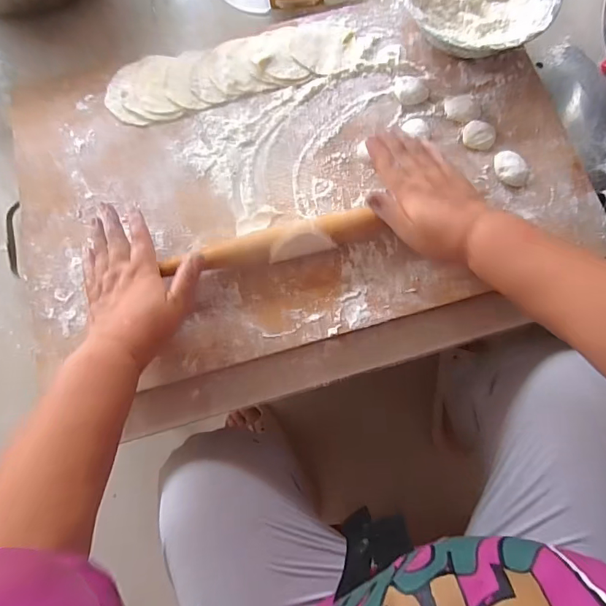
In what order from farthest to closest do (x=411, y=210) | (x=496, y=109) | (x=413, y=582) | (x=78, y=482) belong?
(x=496, y=109), (x=411, y=210), (x=78, y=482), (x=413, y=582)

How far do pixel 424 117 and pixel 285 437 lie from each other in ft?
2.108

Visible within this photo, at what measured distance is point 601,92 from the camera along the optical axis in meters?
0.419

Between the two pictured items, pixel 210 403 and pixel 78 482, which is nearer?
pixel 78 482

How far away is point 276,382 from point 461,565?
0.224 meters

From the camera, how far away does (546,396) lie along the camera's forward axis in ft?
1.298

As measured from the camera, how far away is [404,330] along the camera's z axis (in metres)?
0.408

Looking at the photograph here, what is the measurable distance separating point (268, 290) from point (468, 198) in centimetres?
20.1

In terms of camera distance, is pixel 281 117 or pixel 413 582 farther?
pixel 281 117

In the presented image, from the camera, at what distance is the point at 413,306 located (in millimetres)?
391

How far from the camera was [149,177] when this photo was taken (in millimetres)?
431

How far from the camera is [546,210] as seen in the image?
0.392 meters

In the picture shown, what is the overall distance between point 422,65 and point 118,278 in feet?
1.241

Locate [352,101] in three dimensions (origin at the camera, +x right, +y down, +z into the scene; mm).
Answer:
(54, -218, 428)

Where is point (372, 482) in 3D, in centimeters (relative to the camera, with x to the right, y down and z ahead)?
(13.6, 33.9, 82.3)

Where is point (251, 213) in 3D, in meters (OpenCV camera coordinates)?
(-0.051, -0.091, 0.417)

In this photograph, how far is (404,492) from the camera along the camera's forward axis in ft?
2.634

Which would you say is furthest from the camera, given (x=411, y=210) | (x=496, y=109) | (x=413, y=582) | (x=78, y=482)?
(x=496, y=109)

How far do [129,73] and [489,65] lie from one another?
0.394 metres

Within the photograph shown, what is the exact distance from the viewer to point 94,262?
0.386 meters

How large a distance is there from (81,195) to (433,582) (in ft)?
1.444

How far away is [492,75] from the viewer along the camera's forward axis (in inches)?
16.48

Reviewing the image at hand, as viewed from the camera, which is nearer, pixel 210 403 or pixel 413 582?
pixel 413 582
